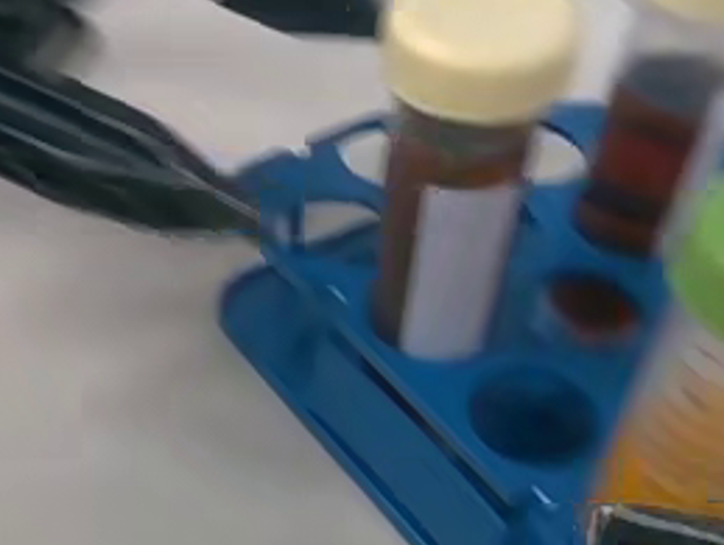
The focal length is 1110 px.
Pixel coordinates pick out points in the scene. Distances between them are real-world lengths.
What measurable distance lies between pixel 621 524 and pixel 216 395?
200mm

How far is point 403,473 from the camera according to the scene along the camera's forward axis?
10.20 inches

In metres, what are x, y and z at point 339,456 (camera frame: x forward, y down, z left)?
(0.276, 0.046, 0.006)

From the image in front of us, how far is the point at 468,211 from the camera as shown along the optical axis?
0.748 feet

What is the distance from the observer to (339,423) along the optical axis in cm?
27.4

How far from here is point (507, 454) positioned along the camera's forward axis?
0.24 metres

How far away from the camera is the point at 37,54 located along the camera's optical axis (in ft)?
0.85

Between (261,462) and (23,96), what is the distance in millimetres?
107

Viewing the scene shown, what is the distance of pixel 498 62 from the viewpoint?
20.6 centimetres

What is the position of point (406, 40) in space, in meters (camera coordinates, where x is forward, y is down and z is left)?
(0.209, -0.041, -0.007)

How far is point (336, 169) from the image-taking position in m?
0.30

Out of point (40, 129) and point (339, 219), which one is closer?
point (40, 129)

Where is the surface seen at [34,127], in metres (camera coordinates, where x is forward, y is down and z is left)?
(0.230, -0.031, 0.068)

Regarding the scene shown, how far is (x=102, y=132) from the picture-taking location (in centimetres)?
22.8

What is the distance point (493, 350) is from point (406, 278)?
3.0 centimetres

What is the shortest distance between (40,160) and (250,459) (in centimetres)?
9.2

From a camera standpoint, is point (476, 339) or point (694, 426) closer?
point (694, 426)

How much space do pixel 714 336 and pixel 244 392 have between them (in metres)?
0.14

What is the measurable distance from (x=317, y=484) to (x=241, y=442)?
22 millimetres

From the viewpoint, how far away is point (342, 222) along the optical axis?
0.960ft
